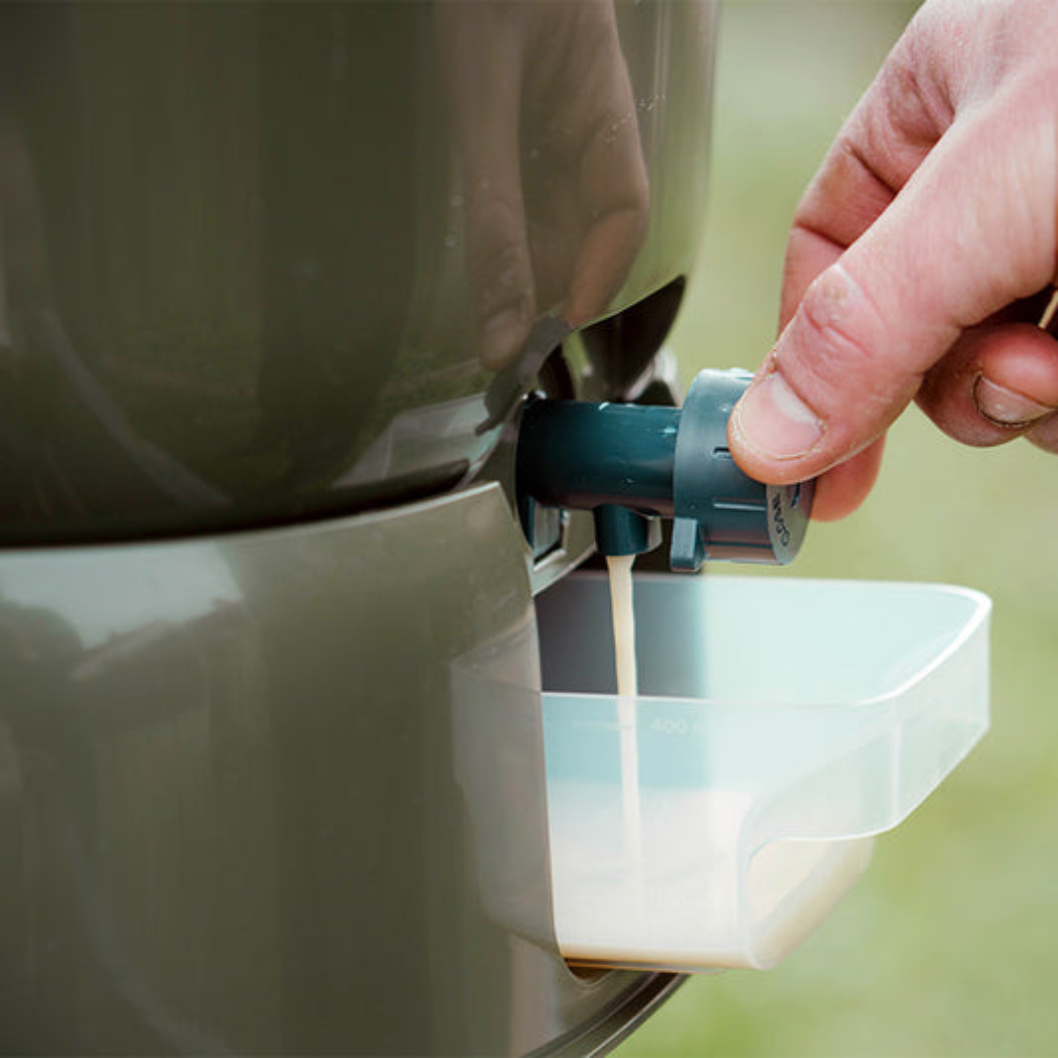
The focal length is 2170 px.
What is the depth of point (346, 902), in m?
0.406
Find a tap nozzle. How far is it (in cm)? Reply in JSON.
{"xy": [660, 477], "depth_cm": 46.9}
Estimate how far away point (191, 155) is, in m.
0.377
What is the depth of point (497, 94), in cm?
40.6
